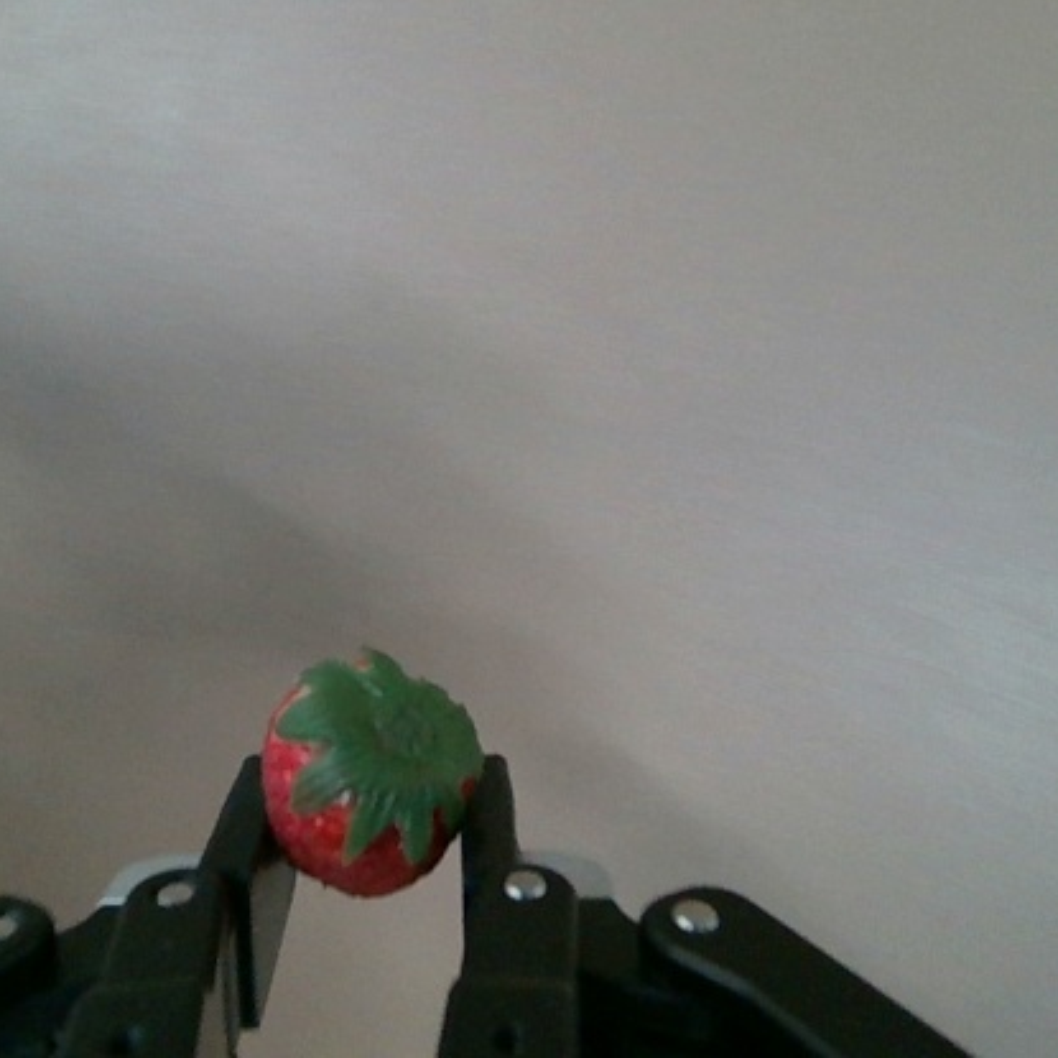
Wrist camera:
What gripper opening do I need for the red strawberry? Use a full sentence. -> Edge to edge, the red strawberry spans 3.1 cm.
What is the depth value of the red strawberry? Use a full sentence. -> The camera's distance to the red strawberry comes out to 13.8 cm.
